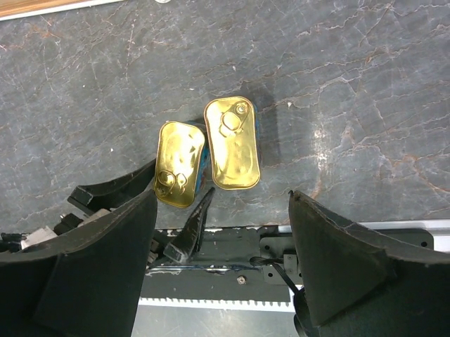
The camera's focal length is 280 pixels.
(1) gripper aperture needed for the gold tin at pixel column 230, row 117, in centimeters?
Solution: Looks like 5.3 centimeters.
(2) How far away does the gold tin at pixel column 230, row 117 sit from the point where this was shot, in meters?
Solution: Around 0.296 meters.
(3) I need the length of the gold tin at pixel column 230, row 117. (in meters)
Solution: It's 0.101 meters long.
